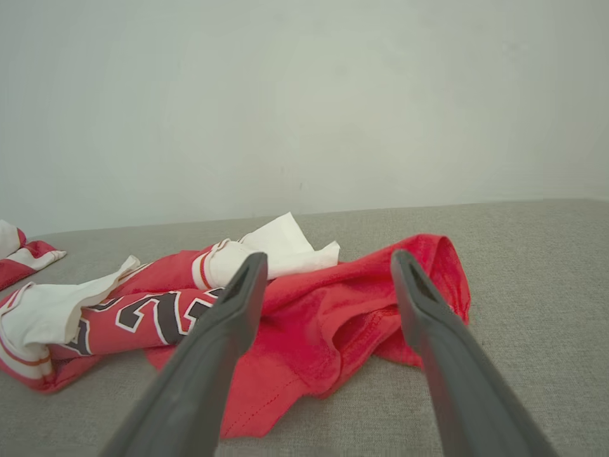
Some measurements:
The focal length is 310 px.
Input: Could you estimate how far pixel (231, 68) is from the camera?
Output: 60 cm
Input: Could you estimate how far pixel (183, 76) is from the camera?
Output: 62 cm
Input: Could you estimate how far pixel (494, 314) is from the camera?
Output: 23 cm
